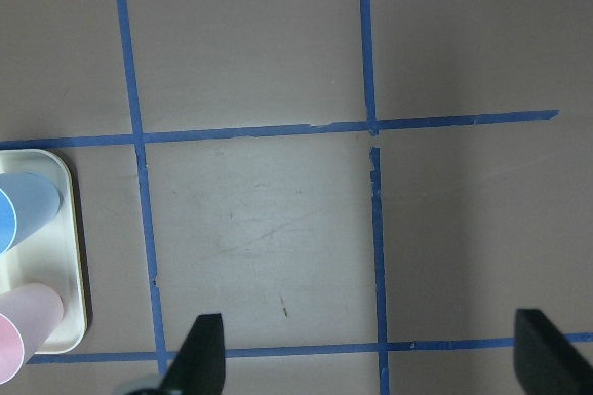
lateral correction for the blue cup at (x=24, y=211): left
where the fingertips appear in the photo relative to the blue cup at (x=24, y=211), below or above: below
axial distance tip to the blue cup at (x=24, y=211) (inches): 10.4
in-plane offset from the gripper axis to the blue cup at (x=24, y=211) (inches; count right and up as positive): [-11.4, -1.1]
